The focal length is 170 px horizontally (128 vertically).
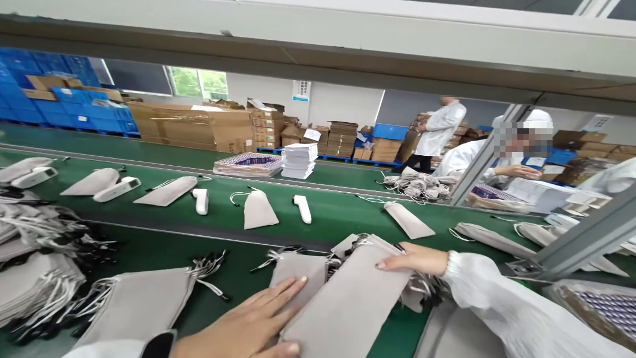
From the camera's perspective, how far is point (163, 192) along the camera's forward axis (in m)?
0.55

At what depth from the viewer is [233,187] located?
66.6cm

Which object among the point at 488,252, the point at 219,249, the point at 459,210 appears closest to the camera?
the point at 219,249

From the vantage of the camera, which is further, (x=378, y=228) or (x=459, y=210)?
(x=459, y=210)

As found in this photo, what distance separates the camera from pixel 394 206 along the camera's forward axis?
0.54 meters

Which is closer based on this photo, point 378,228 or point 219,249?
point 219,249

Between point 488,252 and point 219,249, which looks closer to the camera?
point 219,249

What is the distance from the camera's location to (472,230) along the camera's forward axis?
446 millimetres

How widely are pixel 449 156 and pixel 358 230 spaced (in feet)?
2.99

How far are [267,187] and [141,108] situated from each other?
1.06 metres

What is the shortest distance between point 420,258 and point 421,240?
28.1 centimetres

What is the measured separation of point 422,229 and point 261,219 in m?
0.43

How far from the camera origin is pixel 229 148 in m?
1.24

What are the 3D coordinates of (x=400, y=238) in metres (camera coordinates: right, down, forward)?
(0.220, 0.211, 0.445)

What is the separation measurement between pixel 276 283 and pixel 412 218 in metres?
0.41

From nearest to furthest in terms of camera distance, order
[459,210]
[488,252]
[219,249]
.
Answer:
[219,249]
[488,252]
[459,210]

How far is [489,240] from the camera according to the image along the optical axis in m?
0.42

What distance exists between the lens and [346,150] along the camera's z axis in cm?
337.9

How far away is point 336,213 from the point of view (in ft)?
1.73

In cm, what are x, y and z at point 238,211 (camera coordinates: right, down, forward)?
(-22.6, 12.2, 51.4)

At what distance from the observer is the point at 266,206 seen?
0.51 metres

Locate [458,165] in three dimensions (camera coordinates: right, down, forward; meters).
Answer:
(0.776, -0.096, 0.902)

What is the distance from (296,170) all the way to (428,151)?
225.2 centimetres
